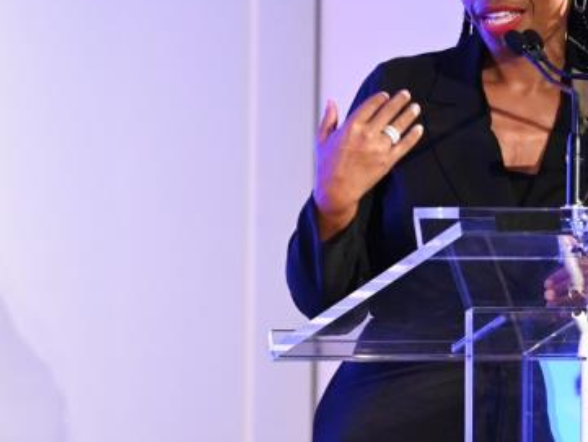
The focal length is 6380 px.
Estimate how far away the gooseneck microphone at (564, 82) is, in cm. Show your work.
Opposite edges: (516, 30), (581, 205)
Real span across the line of sight ≈ 21.1 cm
Apparent span = √((581 − 516)² + (205 − 30)²) = 187 px
Distance from the camera = focal length × real span / apparent span = 6380 × 21.1 / 187 = 719.9 cm
